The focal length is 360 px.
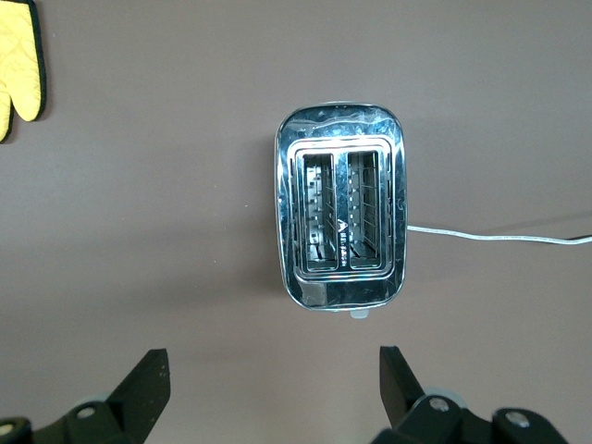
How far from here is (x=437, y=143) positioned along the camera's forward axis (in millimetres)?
588

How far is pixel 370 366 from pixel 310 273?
1.017 feet

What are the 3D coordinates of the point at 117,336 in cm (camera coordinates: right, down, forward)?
(-32.0, 20.0, 63.1)

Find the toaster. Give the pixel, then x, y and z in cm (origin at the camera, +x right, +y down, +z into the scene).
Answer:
(340, 216), at (5.0, -0.8, 42.3)

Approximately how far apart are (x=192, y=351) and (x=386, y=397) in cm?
56.7

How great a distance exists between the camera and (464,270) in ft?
2.028

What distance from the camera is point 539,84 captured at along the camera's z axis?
1.886 ft

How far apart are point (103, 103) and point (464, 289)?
2.247 ft

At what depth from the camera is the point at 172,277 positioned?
61.7cm

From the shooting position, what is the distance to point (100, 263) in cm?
61.3

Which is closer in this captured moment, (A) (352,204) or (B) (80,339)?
(A) (352,204)

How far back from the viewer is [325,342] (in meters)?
0.636

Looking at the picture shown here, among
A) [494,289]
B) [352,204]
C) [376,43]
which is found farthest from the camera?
[494,289]

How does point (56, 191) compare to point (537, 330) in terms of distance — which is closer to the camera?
point (56, 191)

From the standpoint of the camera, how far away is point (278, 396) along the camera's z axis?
2.132 ft

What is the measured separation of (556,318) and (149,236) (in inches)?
28.64

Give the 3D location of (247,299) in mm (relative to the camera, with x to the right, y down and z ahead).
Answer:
(-88, 132, 624)

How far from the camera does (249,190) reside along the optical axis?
1.960 ft
